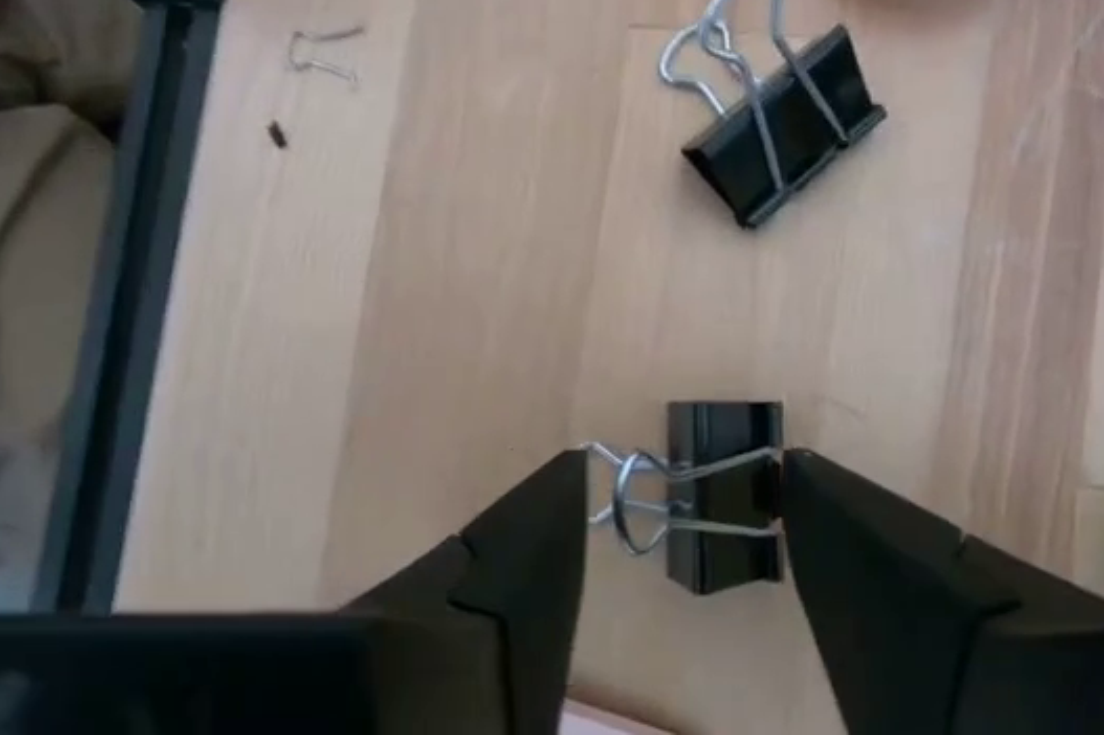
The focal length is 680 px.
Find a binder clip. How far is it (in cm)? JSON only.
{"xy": [803, 116], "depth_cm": 12.3}
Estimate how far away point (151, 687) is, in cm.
3.5
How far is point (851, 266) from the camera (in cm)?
12.8
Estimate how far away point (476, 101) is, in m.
0.139
